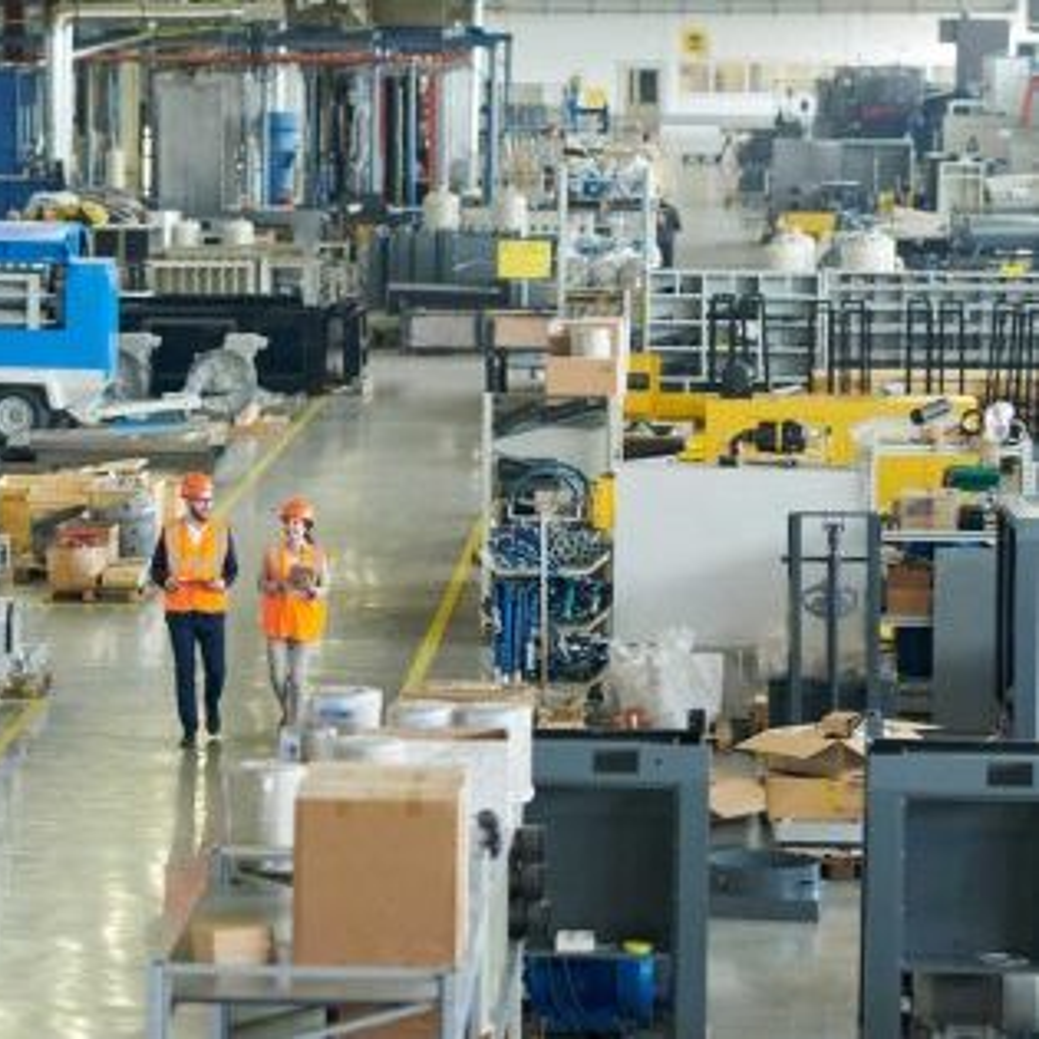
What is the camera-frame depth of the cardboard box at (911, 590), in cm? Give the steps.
Edges: (908, 561), (908, 619)
Physical size parallel to the image plane ≈ 30.0 cm
Apparent size = 619 − 561 = 58 px
Focal length ≈ 3950 px
Depth = focal length × physical size ÷ apparent size = 3950 × 30.0 ÷ 58 = 2043.1 cm
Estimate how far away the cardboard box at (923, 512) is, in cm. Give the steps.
Edges: (894, 510), (960, 510)
Physical size parallel to the image plane ≈ 35.1 cm
Apparent size = 960 − 894 = 66 px
Depth = focal length × physical size ÷ apparent size = 3950 × 35.1 ÷ 66 = 2100.7 cm
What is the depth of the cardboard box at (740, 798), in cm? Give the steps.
Edges: (708, 798), (765, 798)
Physical size parallel to the image plane ≈ 27.1 cm
Apparent size = 765 − 708 = 57 px
Depth = focal length × physical size ÷ apparent size = 3950 × 27.1 ÷ 57 = 1878.0 cm
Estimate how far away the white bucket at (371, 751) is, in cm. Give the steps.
Edges: (337, 745), (407, 753)
Physical size parallel to the image plane ≈ 20.6 cm
Apparent size = √((407 − 337)² + (753 − 745)²) = 70 px
Depth = focal length × physical size ÷ apparent size = 3950 × 20.6 ÷ 70 = 1162.4 cm
